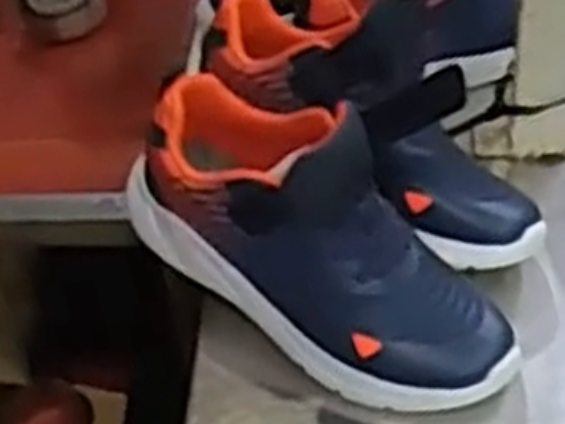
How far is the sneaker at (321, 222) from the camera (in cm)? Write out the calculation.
Edge pixels: (158, 101), (512, 379)
Actual span across the line of sight ≈ 25.9 cm
Apparent span = sqrt((512 - 158)^2 + (379 - 101)^2) = 450 px
Focal length ≈ 1220 px
Distance from the camera = focal length * actual span / apparent span = 1220 * 25.9 / 450 = 70.2 cm
